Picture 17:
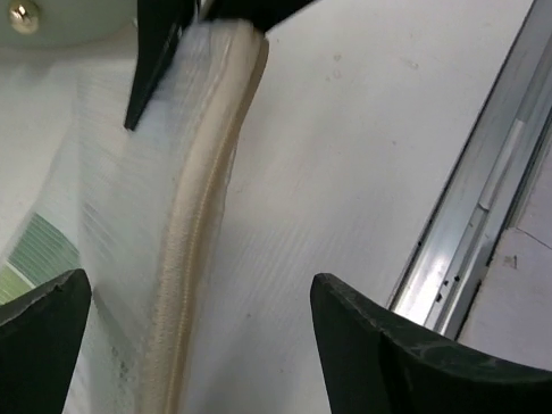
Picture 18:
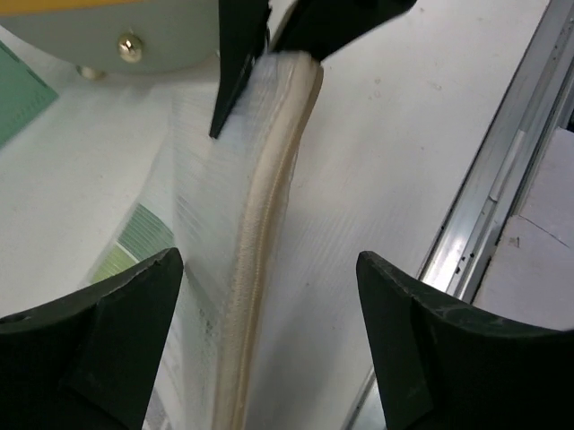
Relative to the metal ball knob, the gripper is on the right.
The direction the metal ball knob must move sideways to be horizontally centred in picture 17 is right.
